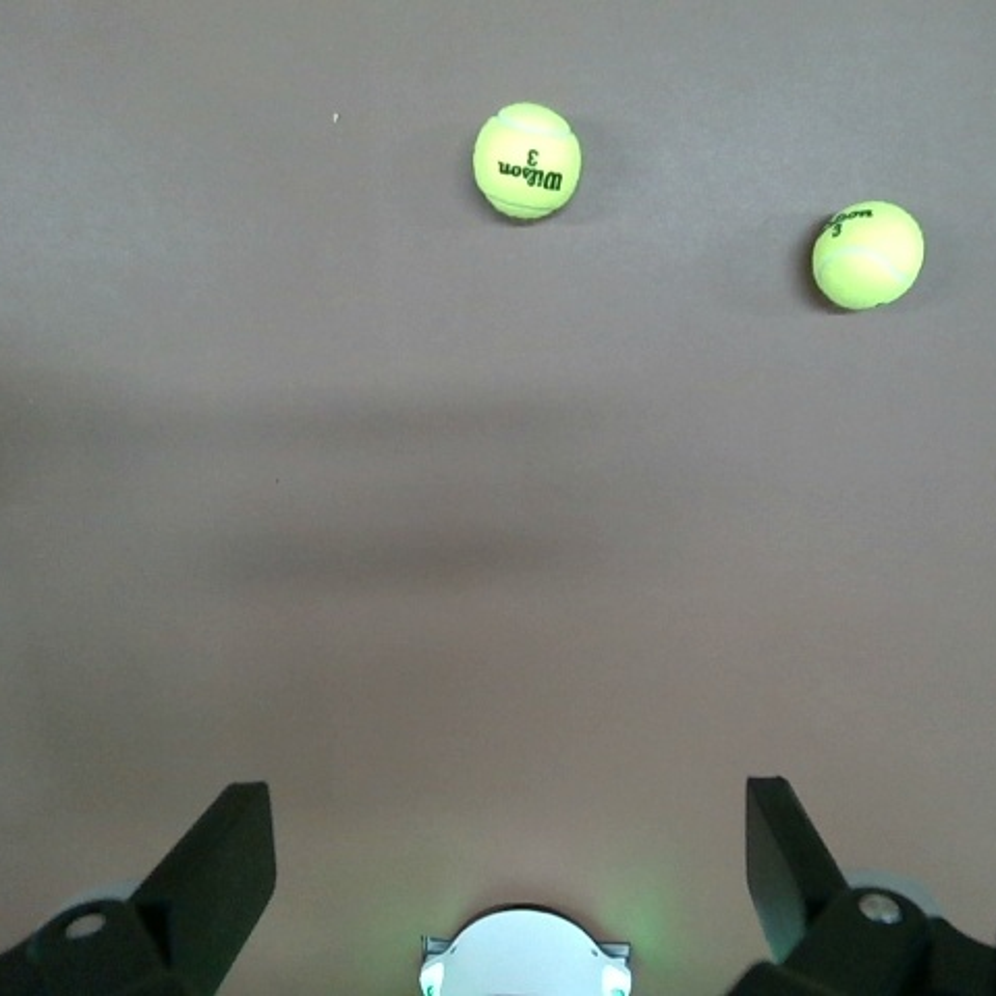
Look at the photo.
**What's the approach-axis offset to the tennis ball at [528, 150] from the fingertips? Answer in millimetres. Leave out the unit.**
351

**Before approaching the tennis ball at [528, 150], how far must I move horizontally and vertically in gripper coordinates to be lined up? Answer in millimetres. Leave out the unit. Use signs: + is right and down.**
(-7, -234)

